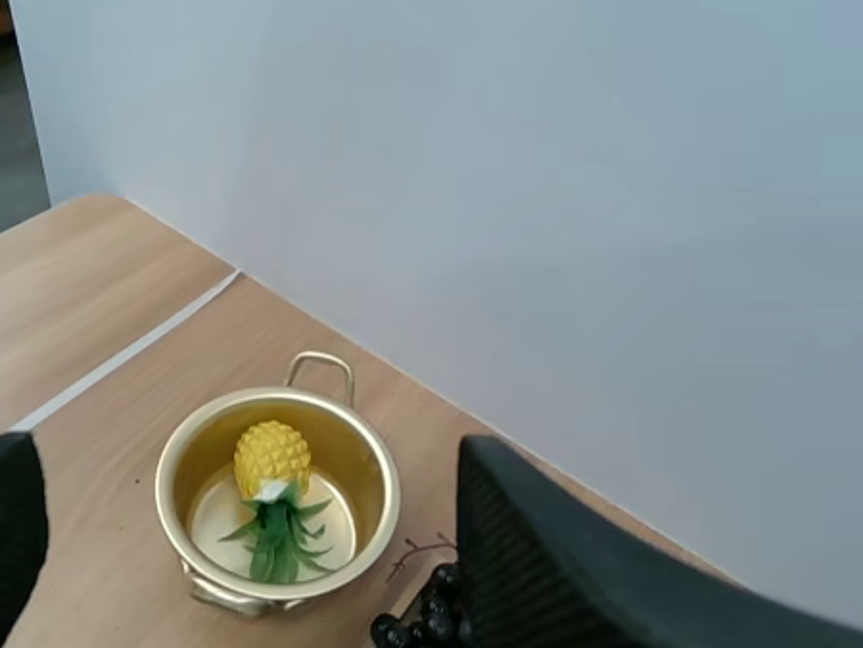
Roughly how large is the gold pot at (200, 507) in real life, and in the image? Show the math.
True size ~ 16.3 cm
Edges: (170, 539), (382, 442)
Apparent size = sqrt((382 - 170)**2 + (539 - 442)**2) = 233 px
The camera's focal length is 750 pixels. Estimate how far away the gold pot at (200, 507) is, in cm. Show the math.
Depth = focal length * true size / apparent size = 750 * 16.3 / 233 = 52.5 cm
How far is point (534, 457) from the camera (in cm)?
63.4
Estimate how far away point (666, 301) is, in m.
0.487
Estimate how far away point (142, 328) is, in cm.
69.6
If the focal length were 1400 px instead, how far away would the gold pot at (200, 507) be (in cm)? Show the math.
Depth = focal length * true size / apparent size = 1400 * 16.3 / 233 = 97.9 cm
